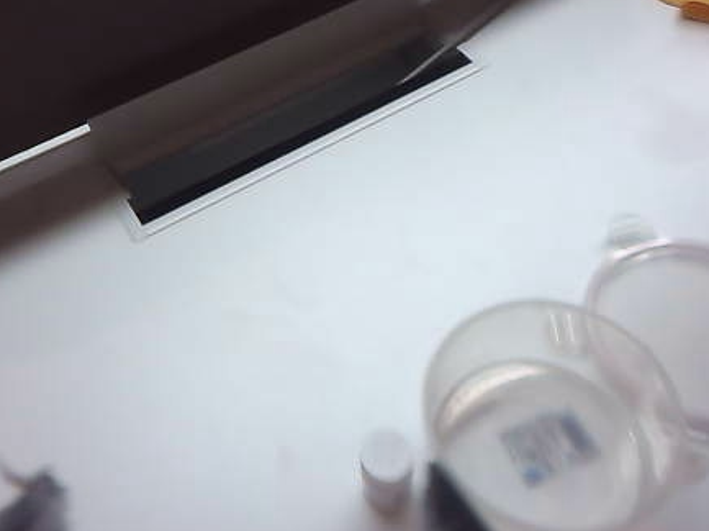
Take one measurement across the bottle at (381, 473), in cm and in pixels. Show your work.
True span: about 3.3 cm
Endpoints: (359, 473), (413, 473)
Span in pixels = 413 - 359 = 54 px
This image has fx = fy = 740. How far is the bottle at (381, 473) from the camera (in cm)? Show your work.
Distance = focal length * true span / span in pixels = 740 * 3.3 / 54 = 45.2 cm
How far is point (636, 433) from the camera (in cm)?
51.2
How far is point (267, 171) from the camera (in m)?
0.695
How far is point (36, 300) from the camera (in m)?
0.624
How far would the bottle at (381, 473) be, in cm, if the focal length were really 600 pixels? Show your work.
Distance = focal length * true span / span in pixels = 600 * 3.3 / 54 = 36.7 cm
